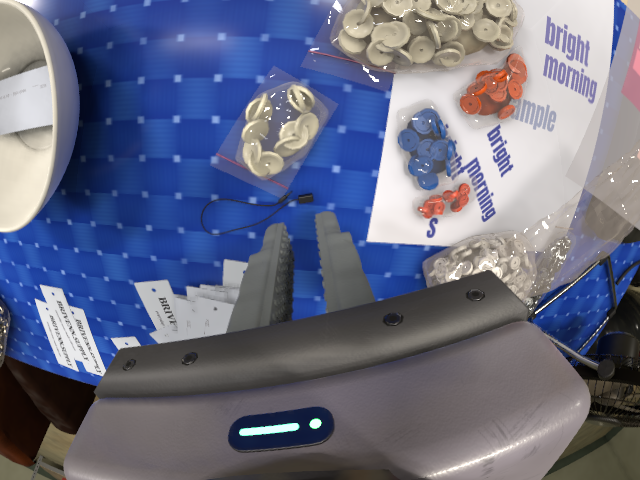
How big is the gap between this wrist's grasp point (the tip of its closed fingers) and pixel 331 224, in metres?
0.031

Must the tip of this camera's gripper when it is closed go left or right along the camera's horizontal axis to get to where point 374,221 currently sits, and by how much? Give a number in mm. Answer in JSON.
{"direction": "right", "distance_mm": 49}

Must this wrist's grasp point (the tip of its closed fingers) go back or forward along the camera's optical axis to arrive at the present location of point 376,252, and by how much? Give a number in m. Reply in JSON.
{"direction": "forward", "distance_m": 0.051}

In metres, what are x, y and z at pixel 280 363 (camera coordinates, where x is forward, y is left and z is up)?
(0.063, 0.008, -0.026)

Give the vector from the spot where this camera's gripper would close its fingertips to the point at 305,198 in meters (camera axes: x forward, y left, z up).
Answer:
(0.021, 0.000, 0.025)

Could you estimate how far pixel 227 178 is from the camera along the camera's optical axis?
0.200 m

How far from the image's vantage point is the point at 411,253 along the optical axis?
0.239 m

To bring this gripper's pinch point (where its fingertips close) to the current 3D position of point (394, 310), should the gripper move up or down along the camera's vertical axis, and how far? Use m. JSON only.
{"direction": "down", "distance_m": 0.019}

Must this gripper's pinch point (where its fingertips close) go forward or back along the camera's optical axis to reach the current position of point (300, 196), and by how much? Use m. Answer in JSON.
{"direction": "forward", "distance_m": 0.021}

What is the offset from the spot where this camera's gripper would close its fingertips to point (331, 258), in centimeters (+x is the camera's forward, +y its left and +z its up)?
(-6.2, -1.4, -1.0)

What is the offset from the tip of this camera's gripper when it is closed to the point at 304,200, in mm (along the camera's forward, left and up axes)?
(21, 1, 24)

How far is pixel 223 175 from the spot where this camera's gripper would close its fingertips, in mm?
70

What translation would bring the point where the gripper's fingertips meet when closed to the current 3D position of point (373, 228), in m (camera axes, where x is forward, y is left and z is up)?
(0.040, -0.048, 0.006)

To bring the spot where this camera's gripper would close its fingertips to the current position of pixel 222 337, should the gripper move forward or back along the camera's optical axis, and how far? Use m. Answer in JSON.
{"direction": "back", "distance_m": 0.110}

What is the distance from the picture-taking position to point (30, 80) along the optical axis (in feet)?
0.417

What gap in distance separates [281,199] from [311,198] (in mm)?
20

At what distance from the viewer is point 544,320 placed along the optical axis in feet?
0.988

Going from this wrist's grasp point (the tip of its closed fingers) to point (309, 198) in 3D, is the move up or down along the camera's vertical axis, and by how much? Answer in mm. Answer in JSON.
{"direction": "up", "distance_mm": 25}
